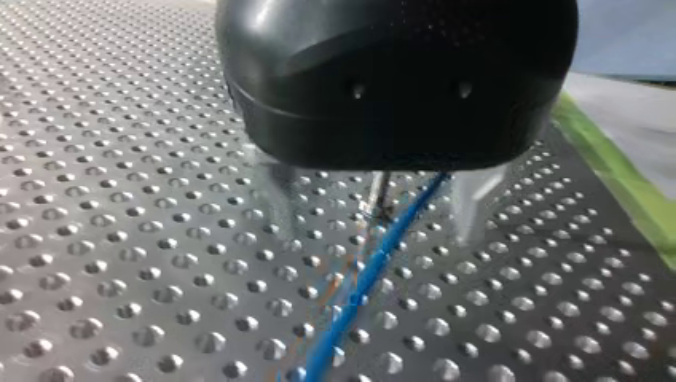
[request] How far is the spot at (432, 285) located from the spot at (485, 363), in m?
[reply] 0.041 meters
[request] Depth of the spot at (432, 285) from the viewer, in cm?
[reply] 20.4 centimeters
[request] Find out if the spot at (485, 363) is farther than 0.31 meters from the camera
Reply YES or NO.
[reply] NO
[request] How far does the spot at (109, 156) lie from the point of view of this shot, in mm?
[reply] 258 millimeters
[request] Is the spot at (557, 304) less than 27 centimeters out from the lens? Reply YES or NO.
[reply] YES
